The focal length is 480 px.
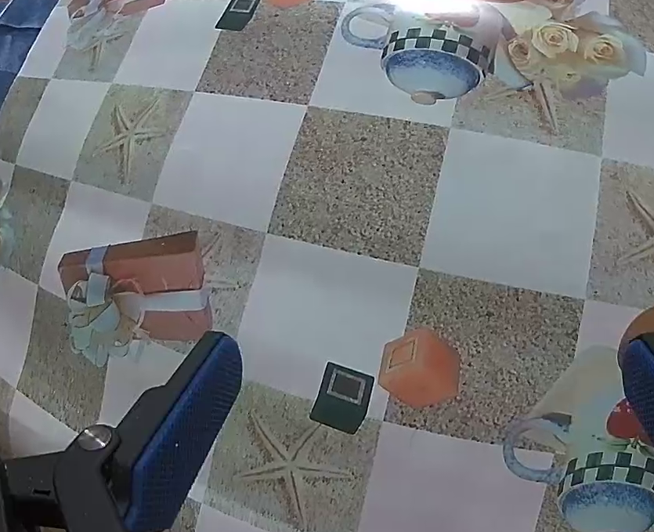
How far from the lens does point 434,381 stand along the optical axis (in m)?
0.174

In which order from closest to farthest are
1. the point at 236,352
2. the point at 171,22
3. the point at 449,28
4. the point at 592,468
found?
the point at 236,352 < the point at 592,468 < the point at 449,28 < the point at 171,22

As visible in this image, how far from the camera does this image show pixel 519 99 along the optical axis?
184 mm

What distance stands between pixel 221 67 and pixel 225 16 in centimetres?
3.5

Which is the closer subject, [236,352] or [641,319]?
[236,352]

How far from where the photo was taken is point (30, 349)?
0.763 ft

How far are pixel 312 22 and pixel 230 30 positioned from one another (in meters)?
0.047

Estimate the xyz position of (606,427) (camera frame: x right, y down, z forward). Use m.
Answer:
(0.101, 0.065, 0.153)

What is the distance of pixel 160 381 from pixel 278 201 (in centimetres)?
9.7

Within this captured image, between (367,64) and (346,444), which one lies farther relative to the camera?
(367,64)

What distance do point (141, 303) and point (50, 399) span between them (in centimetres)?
8.5

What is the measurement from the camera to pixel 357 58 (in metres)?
0.209

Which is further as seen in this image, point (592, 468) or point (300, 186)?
point (300, 186)

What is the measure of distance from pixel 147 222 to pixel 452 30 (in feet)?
0.561

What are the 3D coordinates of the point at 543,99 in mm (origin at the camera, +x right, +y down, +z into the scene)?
(91, -70, 181)

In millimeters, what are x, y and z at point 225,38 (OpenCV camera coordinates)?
(-59, -118, 233)

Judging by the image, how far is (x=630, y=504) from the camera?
14.3cm

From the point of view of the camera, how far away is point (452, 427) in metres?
0.169

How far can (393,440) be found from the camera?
0.174 m

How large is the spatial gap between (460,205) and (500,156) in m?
0.027

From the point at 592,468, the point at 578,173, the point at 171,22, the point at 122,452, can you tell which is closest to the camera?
the point at 122,452

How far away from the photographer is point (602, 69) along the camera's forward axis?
174mm

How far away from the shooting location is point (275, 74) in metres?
0.219
